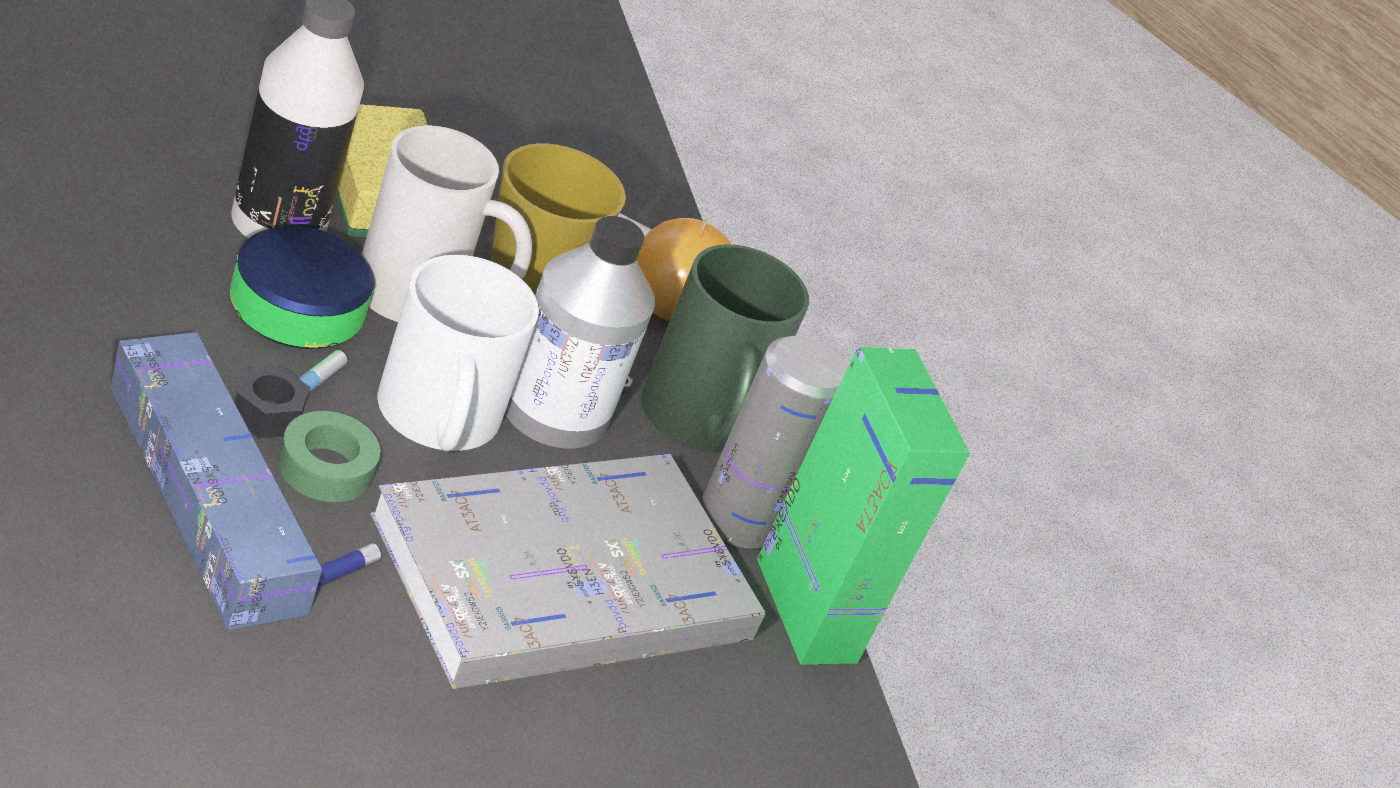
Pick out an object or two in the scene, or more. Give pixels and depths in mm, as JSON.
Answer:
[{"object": "can", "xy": [301, 287], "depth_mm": 1320}, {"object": "nut", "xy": [272, 390], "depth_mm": 1283}]

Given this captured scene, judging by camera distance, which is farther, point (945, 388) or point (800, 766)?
point (945, 388)

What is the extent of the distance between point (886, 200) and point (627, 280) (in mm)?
1720

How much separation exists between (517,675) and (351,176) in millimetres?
401

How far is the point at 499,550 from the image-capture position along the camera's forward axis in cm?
122.2

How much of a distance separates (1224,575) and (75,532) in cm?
171.3

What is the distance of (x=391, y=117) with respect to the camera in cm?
147.9

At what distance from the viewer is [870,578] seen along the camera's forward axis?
122.4 cm

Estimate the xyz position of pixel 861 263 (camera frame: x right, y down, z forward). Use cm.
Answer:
(21.1, -17.0, 283.0)

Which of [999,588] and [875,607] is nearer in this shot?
[875,607]

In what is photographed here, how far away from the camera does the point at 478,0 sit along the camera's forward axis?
1701 mm

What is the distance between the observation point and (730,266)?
137.5cm

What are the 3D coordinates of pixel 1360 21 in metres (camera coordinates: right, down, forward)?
(1.018, -0.574, 3.343)

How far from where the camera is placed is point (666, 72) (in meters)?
3.033

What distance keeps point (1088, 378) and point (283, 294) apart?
5.467 feet

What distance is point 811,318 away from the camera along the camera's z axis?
8.870ft

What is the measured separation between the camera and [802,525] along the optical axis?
1.265 metres

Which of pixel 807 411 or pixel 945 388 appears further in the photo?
pixel 945 388
